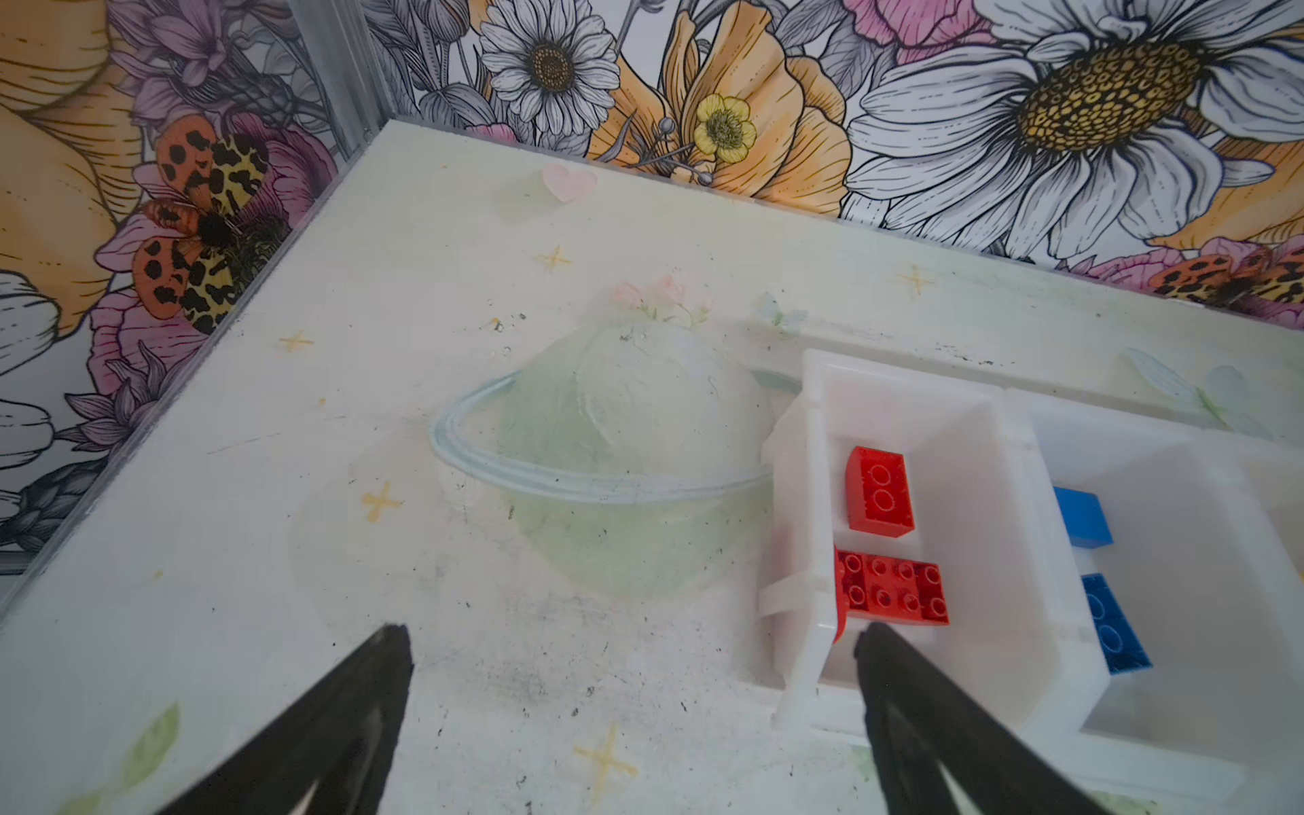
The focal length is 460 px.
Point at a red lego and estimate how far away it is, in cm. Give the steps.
Position in the image: (880, 513)
Edges: (846, 494), (908, 490)
Apparent span = sqrt((908 - 846)^2 + (494 - 490)^2) = 62 px
Real span: about 3.9 cm
Distance from the camera = focal length * real span / apparent span = 460 * 3.9 / 62 = 28.9 cm
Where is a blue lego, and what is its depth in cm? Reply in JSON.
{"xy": [1080, 504], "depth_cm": 30.9}
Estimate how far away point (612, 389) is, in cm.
33.4
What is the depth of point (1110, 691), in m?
0.273
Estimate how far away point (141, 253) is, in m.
0.309
